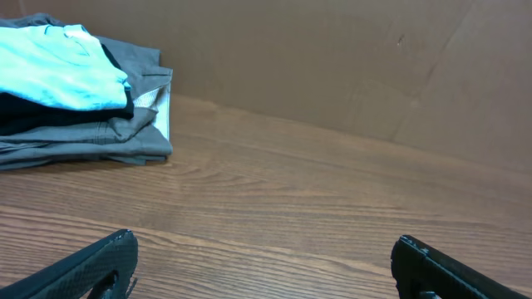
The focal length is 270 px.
How far forward, along the gripper's axis, is the blue cloth at [60, 74] from the tips of the jaws?

25.8 centimetres

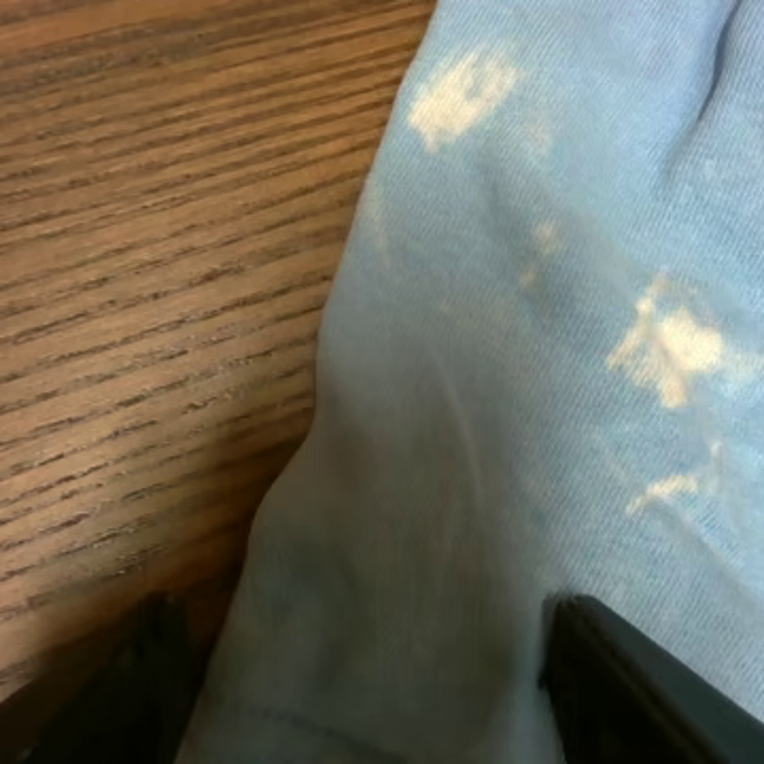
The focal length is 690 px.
How far forward, along the gripper's axis, is the blue cloth at [686, 346] from the tips of the jaws?

2.8 centimetres

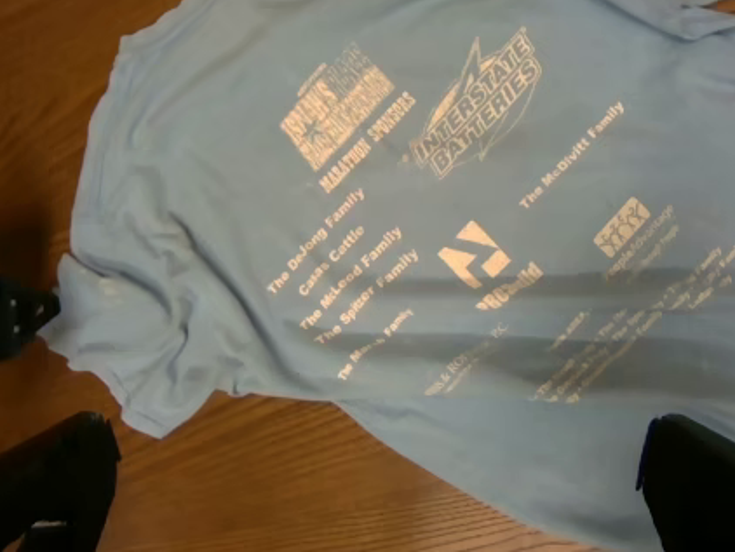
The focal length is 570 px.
How far forward, along the gripper's axis, is the light blue cotton T-shirt at [478, 209] from the tips of the jaws?

31.1 centimetres

